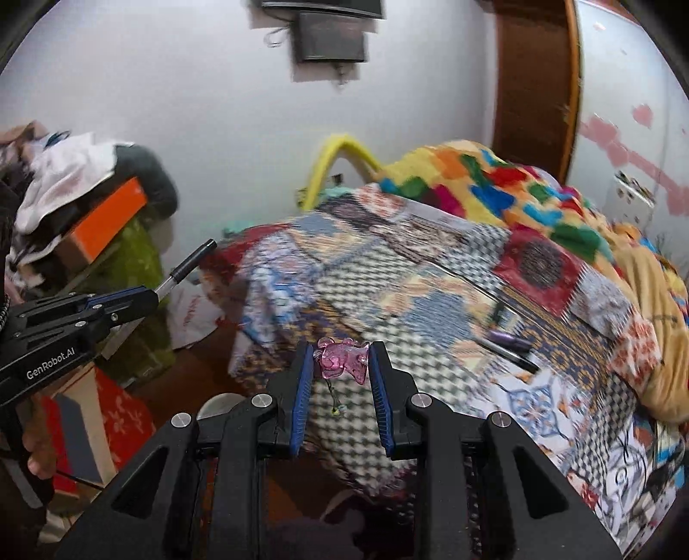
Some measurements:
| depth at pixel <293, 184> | 1.32 meters |
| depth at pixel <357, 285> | 0.52 meters |
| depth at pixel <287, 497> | 0.58 meters |
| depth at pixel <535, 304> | 0.44 meters |
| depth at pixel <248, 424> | 0.07 meters |
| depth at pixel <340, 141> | 1.29 meters |
